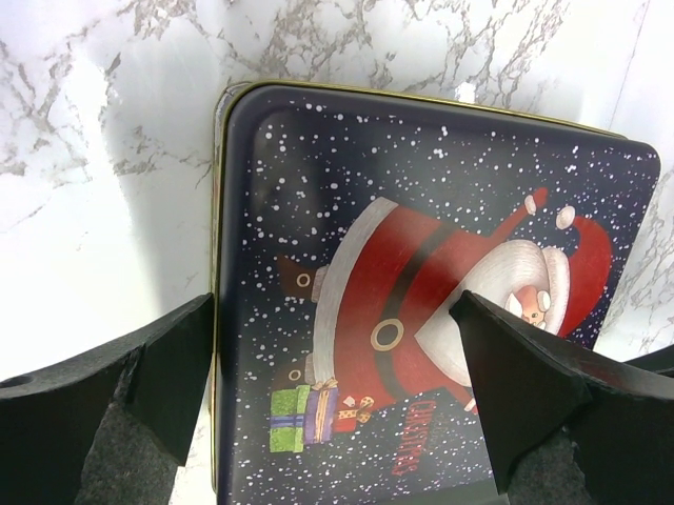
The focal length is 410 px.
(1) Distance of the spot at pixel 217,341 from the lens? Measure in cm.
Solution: 13.6 cm
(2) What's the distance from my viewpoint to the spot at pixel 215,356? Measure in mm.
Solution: 140 mm
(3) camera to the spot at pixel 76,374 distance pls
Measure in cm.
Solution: 7.9 cm
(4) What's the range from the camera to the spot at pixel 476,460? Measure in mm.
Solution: 195 mm
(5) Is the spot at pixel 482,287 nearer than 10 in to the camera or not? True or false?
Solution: true
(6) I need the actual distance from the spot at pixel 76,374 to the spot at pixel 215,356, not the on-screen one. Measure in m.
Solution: 0.063 m
